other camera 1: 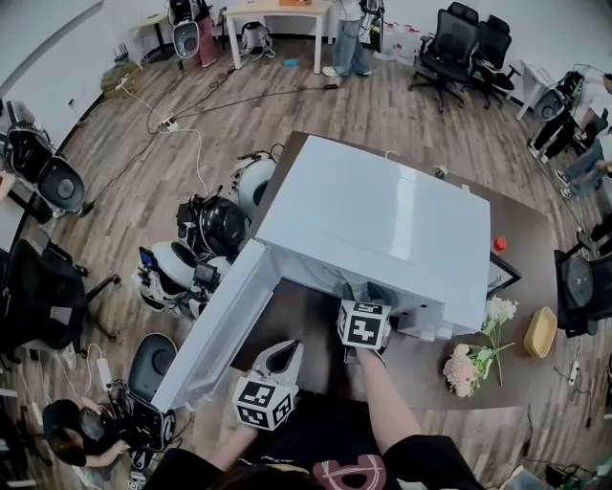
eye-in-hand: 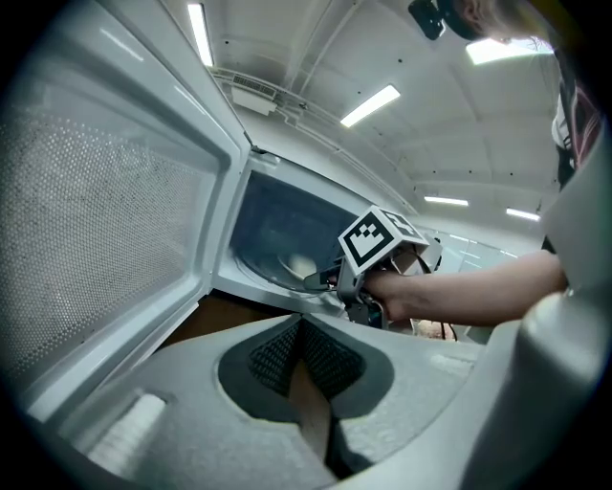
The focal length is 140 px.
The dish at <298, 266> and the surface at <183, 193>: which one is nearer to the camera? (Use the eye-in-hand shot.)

The surface at <183, 193> is in front.

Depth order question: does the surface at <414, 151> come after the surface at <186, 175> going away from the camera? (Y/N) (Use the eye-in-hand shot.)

Y

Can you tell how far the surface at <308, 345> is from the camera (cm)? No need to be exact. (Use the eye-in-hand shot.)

I'd estimate 9cm.

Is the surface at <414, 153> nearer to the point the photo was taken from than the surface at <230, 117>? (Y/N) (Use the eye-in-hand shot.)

N

